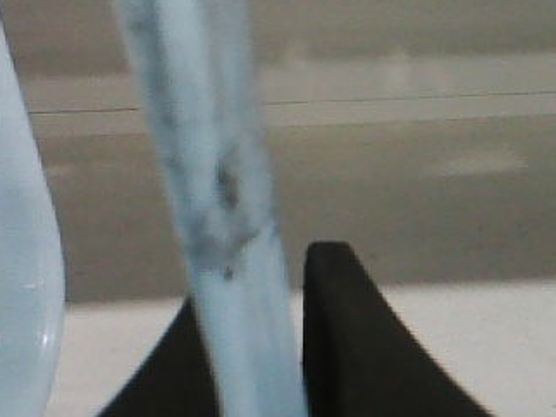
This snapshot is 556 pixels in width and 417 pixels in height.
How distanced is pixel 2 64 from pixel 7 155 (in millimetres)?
24

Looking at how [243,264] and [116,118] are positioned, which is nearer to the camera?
[243,264]

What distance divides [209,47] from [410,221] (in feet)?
1.46

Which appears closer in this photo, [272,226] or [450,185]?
[272,226]

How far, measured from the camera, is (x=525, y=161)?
1.849ft

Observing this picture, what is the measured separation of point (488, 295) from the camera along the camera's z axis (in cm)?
44.9

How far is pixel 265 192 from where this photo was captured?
8.1 cm

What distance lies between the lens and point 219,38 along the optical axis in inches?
2.87

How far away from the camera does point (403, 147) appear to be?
0.58 meters

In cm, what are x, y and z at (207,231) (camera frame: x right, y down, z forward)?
(-0.6, 0.2, 7.8)

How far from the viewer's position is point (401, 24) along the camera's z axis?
58.2 cm

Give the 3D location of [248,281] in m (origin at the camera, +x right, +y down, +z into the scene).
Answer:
(-0.003, 0.009, 0.104)

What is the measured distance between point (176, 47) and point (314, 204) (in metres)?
0.46

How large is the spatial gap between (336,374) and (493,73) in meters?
0.57

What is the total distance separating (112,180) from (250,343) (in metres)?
0.48

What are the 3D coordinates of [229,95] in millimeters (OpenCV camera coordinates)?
(-4, -10, 76)

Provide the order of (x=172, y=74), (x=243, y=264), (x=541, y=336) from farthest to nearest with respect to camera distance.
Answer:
(x=541, y=336), (x=243, y=264), (x=172, y=74)

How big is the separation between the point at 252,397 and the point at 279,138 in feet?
1.62

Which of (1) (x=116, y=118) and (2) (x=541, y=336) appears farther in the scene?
(1) (x=116, y=118)

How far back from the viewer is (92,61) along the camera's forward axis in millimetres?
596

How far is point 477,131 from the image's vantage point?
59.5 centimetres

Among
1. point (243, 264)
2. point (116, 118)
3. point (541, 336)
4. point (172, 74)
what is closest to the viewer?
point (172, 74)

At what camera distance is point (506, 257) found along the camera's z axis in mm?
476
